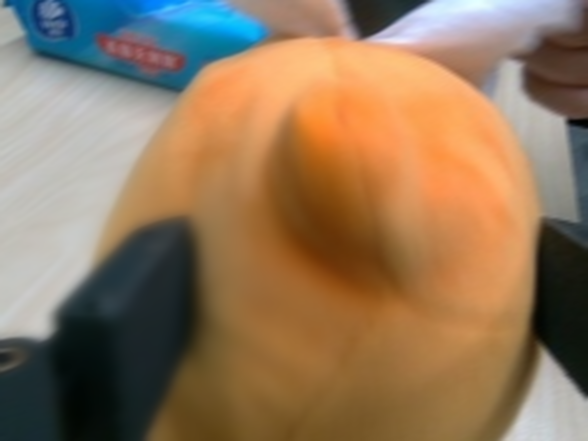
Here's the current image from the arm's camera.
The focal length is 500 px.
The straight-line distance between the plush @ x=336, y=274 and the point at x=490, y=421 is four centimetres.
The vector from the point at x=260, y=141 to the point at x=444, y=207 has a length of three centimetres.
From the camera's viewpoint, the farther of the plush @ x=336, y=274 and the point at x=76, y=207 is the point at x=76, y=207.
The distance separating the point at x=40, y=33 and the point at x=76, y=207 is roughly fifteen centimetres.
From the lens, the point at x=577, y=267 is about eight centimetres away.
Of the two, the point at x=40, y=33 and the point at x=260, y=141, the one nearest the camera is the point at x=260, y=141.
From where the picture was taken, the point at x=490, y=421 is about eight centimetres away.
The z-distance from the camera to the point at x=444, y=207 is seven centimetres.
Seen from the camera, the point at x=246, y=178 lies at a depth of eight centimetres.
